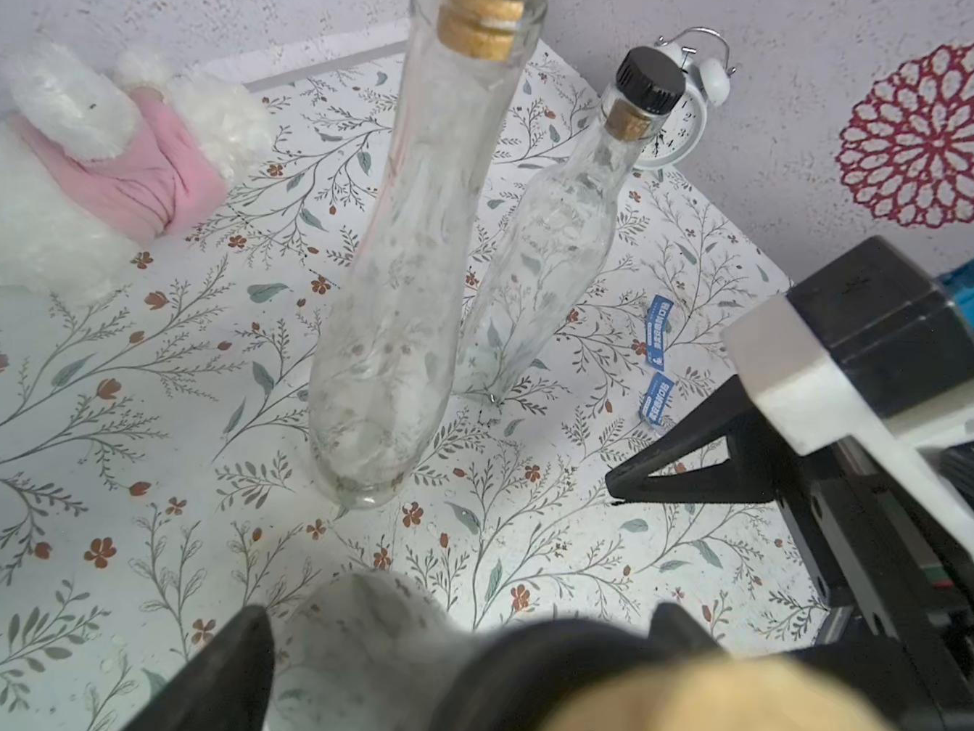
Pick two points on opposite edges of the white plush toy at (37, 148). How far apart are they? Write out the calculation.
True size ~ 14.5 cm
Edges: (30, 288), (44, 43)
Size in the image = sqrt((44 - 30)**2 + (288 - 43)**2) = 245 px
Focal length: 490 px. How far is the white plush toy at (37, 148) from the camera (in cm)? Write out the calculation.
Depth = focal length * true size / size in the image = 490 * 14.5 / 245 = 29.0 cm
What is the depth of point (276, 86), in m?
0.52
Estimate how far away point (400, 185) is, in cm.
13.7
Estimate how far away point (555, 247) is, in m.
0.27
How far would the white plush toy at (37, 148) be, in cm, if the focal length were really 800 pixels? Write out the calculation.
Depth = focal length * true size / size in the image = 800 * 14.5 / 245 = 47.3 cm
